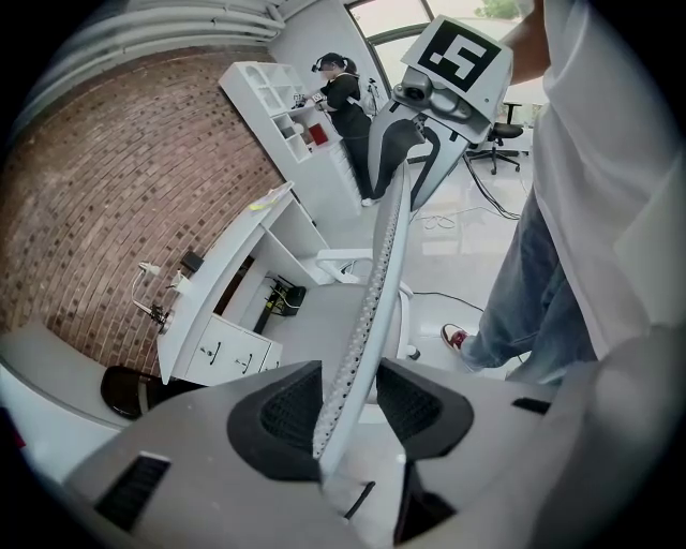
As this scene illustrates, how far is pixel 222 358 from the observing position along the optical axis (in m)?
0.596

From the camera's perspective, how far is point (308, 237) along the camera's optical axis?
1263mm

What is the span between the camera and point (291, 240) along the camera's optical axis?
1337 mm

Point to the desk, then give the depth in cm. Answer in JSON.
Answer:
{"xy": [227, 270], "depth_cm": 62.9}

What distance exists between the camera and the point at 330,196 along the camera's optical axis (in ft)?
5.112

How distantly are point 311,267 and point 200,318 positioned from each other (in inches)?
37.47

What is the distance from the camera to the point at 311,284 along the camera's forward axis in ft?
4.249

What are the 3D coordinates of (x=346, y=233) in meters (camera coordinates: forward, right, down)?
(1.606, 0.017, -0.435)

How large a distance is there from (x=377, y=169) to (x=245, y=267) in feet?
4.420

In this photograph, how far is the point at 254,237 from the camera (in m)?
0.751

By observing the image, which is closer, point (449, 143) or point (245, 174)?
point (449, 143)

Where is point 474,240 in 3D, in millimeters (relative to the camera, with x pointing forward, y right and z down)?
(949, 911, -250)

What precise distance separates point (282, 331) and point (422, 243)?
4.232 ft

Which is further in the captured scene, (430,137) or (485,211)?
(485,211)

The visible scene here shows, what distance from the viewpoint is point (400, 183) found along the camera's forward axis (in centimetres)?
15.4

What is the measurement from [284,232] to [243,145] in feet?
3.109

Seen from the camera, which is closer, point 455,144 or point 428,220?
point 455,144

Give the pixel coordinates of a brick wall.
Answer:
(118, 182)

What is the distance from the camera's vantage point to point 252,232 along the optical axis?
28.59 inches
